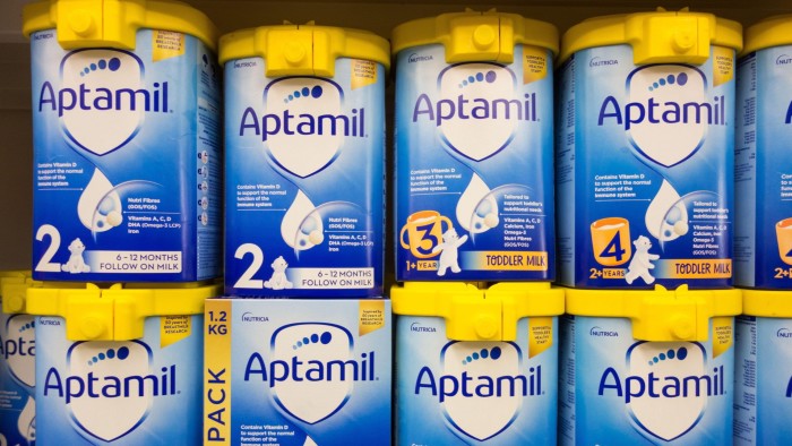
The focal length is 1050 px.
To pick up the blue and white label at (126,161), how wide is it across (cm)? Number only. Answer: 12.6
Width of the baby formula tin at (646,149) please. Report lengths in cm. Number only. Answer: 12.4
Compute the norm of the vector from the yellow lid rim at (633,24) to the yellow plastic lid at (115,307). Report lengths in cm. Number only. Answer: 40.3
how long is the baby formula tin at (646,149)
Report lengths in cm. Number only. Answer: 19.2
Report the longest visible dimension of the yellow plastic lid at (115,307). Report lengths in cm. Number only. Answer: 13.1
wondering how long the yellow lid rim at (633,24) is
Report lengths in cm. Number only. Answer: 12.6
